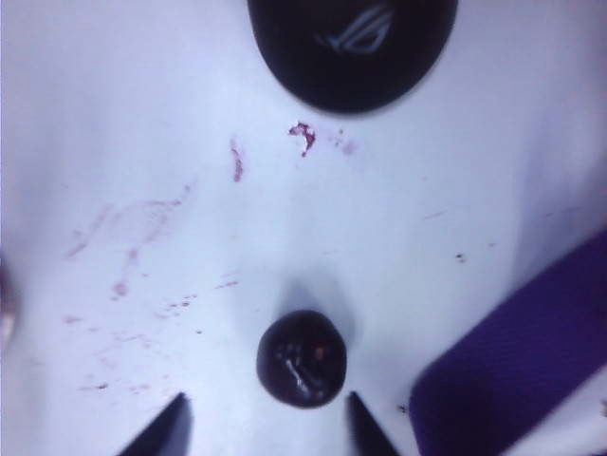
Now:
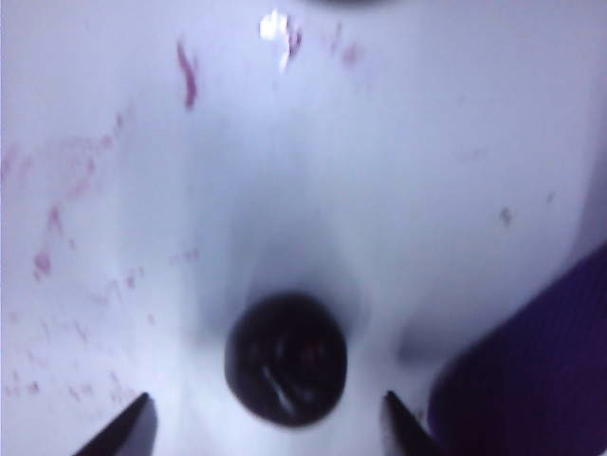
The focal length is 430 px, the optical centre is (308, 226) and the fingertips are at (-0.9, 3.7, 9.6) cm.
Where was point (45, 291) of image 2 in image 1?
[121, 310]
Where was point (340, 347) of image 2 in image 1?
[341, 350]
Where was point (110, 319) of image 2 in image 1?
[169, 331]
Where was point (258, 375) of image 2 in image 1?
[282, 368]
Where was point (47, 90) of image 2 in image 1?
[135, 167]
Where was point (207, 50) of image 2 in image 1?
[252, 144]
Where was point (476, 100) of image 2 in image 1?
[436, 177]
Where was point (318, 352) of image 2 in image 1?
[325, 353]
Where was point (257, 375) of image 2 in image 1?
[282, 368]
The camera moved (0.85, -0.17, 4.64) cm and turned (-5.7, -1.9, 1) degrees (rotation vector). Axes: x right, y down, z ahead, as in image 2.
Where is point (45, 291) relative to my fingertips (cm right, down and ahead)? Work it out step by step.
Same point in image 1: (121, 310)
Lens distortion: small
Without the rotation = (121, 310) rotated by (5.7, 1.9, -1) degrees = (141, 268)
Disparity in x = 141 - 45 = 96 px
Pixels from centre = 141 - 308 = -167 px
Depth = (focal length · move right - pixels from centre · move ahead) / disparity = (430 · 0.85 - (-167) · 4.64) / 96 = (365.5 - (-774.88)) / 96 = 1140.38 / 96 = 11.9 cm
Right of the camera = (x - centre x) · depth / focal length = (45 - 308) · 11.9 / 430 = -7.3 cm
Down from the camera = (y - centre y) · depth / focal length = (291 - 226) · 11.9 / 430 = 1.8 cm
Offset = (right, down, depth) - fingertips = (-7.3, 1.8, 11.9) - (-0.9, 3.7, 9.6) = (-6.4, -1.9, 2.3) cm
Is that point where the fingertips would close? no
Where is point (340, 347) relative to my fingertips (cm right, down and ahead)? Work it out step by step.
Same point in image 1: (341, 350)
Lens distortion: small
Without the rotation = (341, 350) rotated by (5.7, 1.9, -1) degrees = (356, 304)
Disparity in y = 304 - 347 = -43 px
Pixels from centre = 304 - 226 = 78 px
Depth = (focal length · move down - pixels from centre · move ahead) / disparity = (430 · (-0.17) - 78 · 4.64) / (-43) = (-73.1 - 361.92) / (-43) = -435.02 / (-43) = 10.1 cm
Right of the camera = (x - centre x) · depth / focal length = (340 - 308) · 10.1 / 430 = 0.8 cm
Down from the camera = (y - centre y) · depth / focal length = (347 - 226) · 10.1 / 430 = 2.8 cm
Offset = (right, down, depth) - fingertips = (0.8, 2.8, 10.1) - (-0.9, 3.7, 9.6) = (1.7, -0.9, 0.5) cm
Is that point where the fingertips would close? maybe
